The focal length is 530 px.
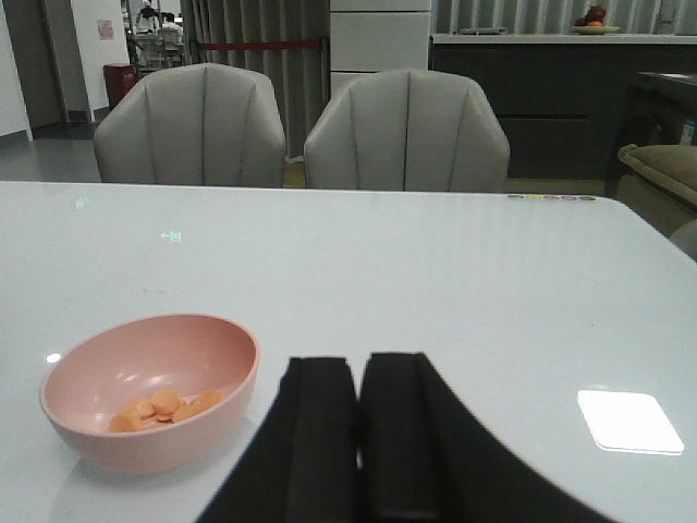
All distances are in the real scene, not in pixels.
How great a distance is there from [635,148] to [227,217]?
4.335 feet

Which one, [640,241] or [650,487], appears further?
[640,241]

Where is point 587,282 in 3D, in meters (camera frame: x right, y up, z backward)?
(0.268, -0.038, -0.598)

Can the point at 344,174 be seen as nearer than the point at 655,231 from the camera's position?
No

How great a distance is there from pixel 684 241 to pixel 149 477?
2.257ft

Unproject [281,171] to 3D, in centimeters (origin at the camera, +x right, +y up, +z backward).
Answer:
(-15.6, 18.9, -131.5)

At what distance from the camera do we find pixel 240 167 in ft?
4.58

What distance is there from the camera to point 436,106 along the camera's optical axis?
1.30m

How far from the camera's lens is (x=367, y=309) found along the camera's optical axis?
0.54m

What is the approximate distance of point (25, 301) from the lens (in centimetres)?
55.4

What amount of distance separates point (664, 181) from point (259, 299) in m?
1.27

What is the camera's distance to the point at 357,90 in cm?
131.9

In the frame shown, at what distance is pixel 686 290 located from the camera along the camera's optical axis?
58.3 cm

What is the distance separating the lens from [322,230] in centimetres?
74.6

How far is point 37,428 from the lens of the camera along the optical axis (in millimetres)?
379

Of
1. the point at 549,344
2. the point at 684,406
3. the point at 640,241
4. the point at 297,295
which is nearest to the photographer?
the point at 684,406

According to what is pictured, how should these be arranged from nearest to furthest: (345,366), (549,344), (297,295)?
1. (345,366)
2. (549,344)
3. (297,295)

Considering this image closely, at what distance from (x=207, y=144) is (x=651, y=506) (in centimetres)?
131.0

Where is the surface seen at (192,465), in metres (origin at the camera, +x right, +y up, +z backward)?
(-0.099, -0.140, -0.349)

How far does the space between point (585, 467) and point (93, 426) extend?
0.32 metres

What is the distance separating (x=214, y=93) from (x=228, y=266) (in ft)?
2.98

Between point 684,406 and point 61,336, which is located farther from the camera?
point 61,336

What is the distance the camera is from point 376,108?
4.347 ft
